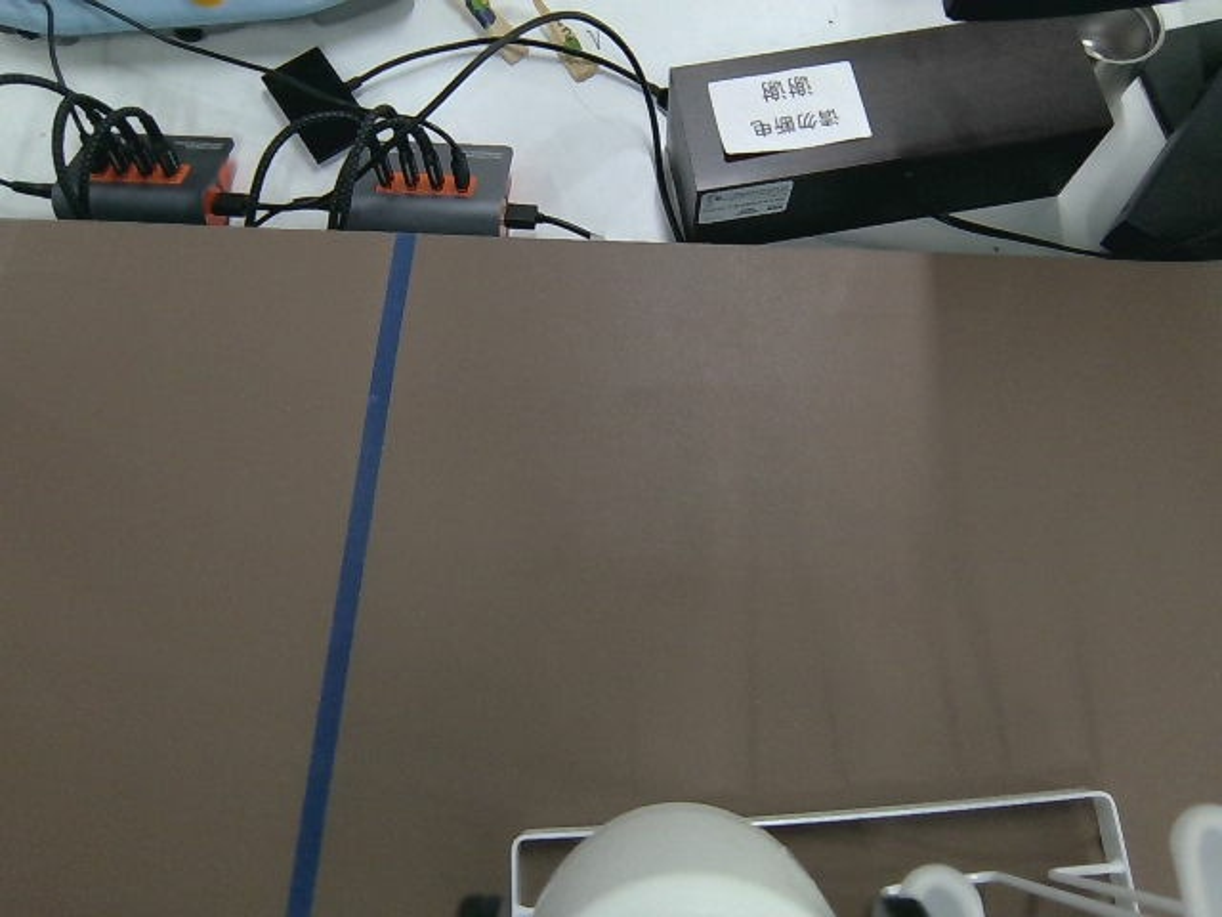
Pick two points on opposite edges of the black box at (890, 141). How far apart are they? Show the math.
Real size ~ 9.9 cm
Edges: (874, 39), (902, 218)
Size in pixels = sqrt((902 - 874)**2 + (218 - 39)**2) = 181 px
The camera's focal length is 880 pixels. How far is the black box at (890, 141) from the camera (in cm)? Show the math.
Depth = focal length * real size / size in pixels = 880 * 9.9 / 181 = 48.1 cm
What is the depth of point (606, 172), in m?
0.546
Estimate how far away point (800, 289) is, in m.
0.408
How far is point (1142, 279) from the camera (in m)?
0.405
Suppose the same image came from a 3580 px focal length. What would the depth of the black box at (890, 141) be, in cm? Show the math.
Depth = focal length * real size / size in pixels = 3580 * 9.9 / 181 = 195.8 cm
